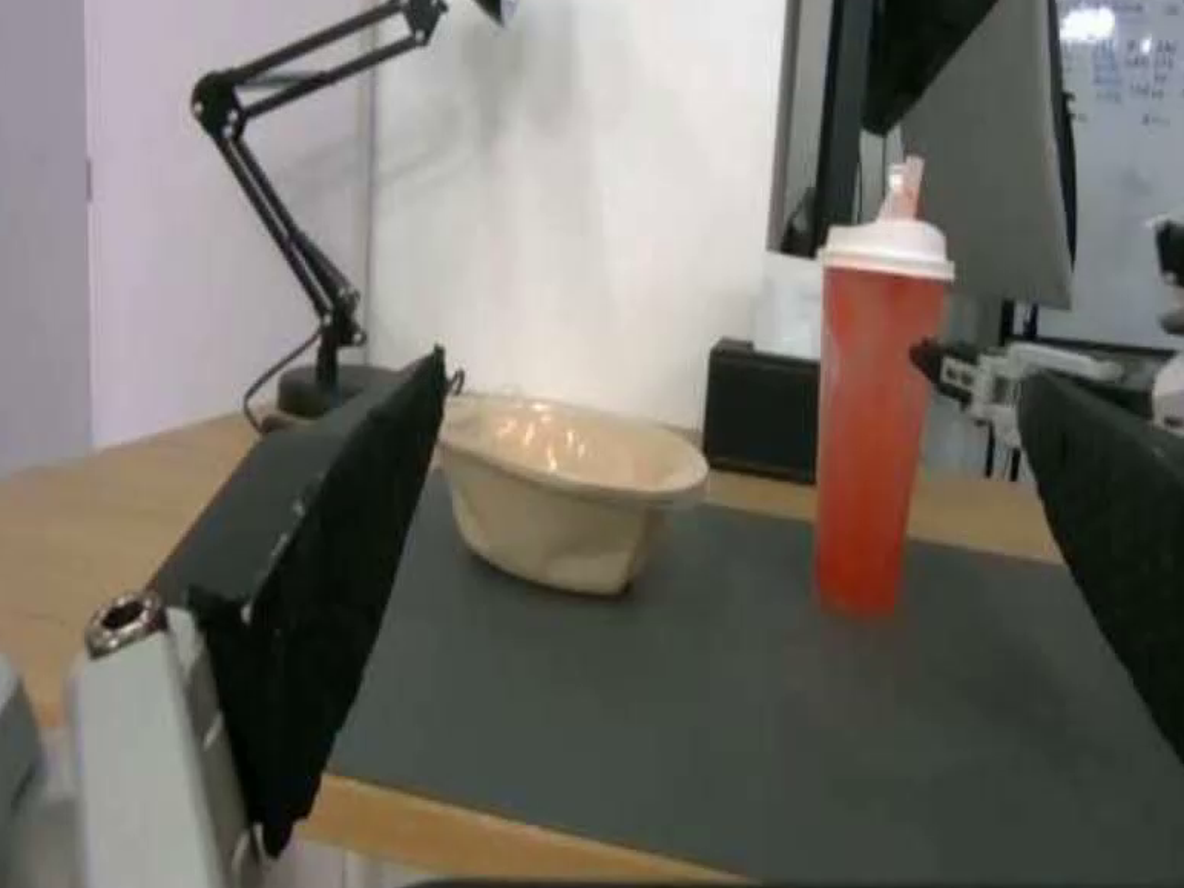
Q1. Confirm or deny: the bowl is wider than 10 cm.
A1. Yep

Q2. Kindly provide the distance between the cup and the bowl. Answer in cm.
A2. I get 19.4 cm.

